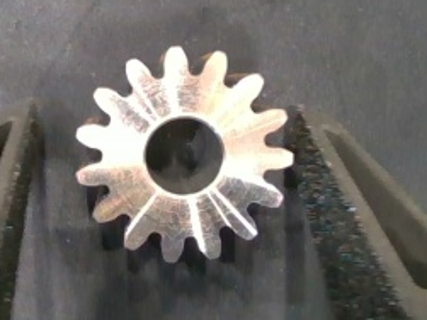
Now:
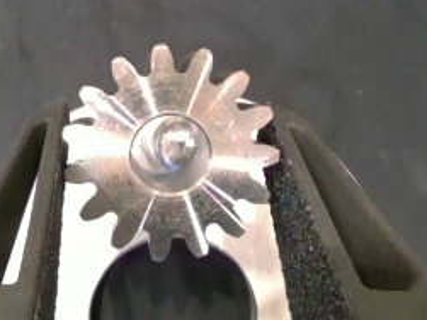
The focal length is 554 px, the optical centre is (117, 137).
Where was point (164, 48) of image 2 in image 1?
moved
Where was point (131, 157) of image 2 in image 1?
moved
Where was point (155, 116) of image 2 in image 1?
moved
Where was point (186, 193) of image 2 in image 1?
moved
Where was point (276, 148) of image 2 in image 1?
on the gripper
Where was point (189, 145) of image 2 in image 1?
moved
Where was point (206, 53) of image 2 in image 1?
moved
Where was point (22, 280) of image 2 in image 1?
on the gripper
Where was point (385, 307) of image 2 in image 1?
on the gripper
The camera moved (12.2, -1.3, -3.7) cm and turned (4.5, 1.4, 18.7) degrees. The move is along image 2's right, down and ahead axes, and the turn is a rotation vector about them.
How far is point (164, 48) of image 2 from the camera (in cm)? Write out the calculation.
In image 1: it moved, so can't triangulate
Estimated depth ≈ 11.1 cm
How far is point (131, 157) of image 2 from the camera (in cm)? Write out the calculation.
In image 1: it moved, so can't triangulate
Estimated depth ≈ 11.1 cm
